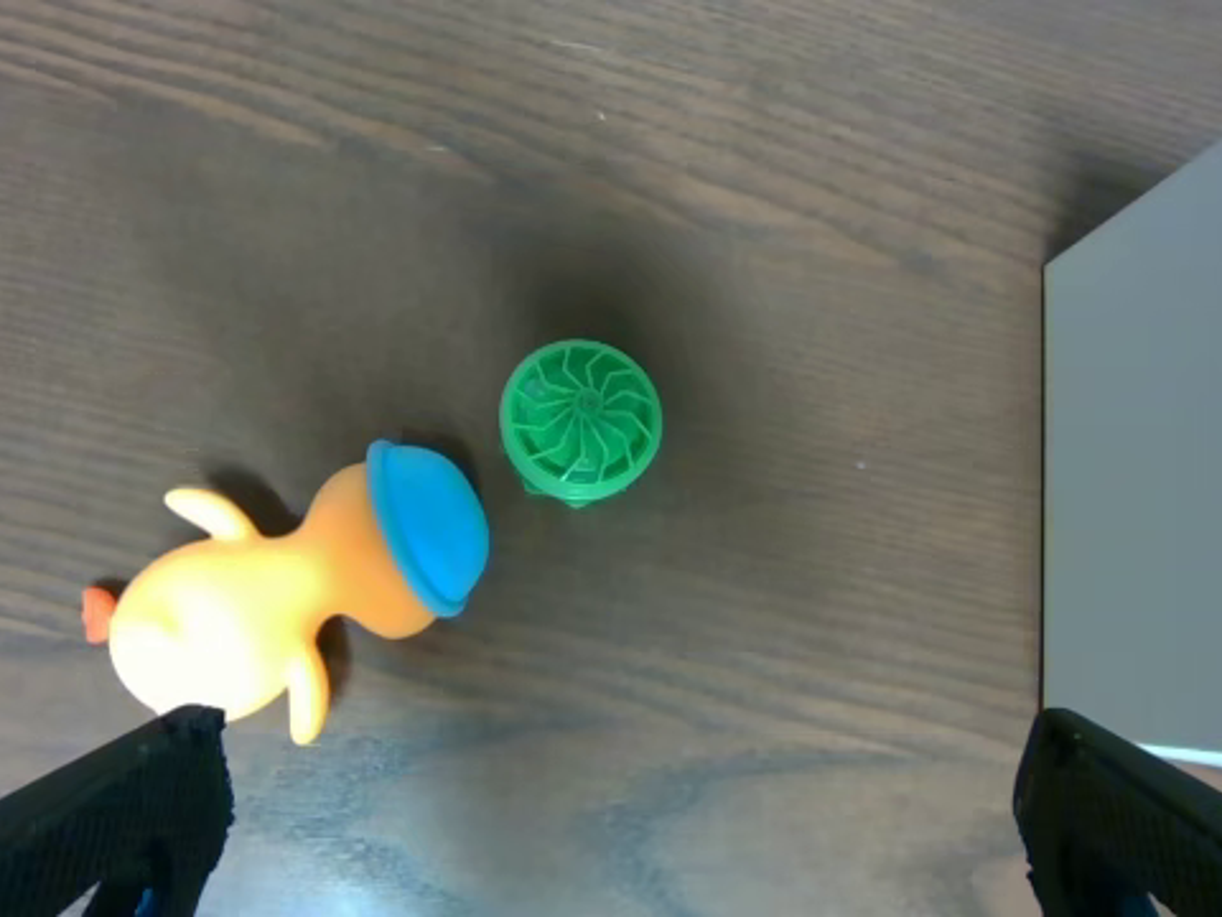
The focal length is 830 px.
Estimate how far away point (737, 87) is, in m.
0.333
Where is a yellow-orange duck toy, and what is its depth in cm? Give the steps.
Pixel: (212, 622)
Edges: (146, 701), (425, 452)
Size in pixels = sqrt((425 - 146)**2 + (701 - 452)**2) = 374 px
Real size ~ 9.6 cm
Depth = focal length * real size / size in pixels = 830 * 9.6 / 374 = 21.3 cm
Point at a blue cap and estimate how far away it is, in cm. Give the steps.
Pixel: (428, 508)
Edges: (393, 444), (467, 592)
Size in pixels = sqrt((467 - 393)**2 + (592 - 444)**2) = 165 px
Real size ~ 4.7 cm
Depth = focal length * real size / size in pixels = 830 * 4.7 / 165 = 23.6 cm
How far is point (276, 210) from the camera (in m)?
0.288
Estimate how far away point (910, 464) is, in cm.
30.5
